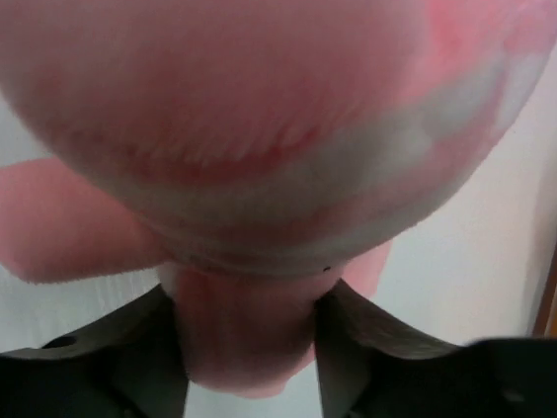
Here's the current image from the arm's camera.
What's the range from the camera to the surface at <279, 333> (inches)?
4
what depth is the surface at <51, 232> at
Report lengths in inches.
3
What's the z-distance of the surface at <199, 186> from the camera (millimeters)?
67
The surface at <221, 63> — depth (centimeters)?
6
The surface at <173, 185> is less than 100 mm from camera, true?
Yes.
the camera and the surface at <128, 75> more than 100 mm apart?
No.
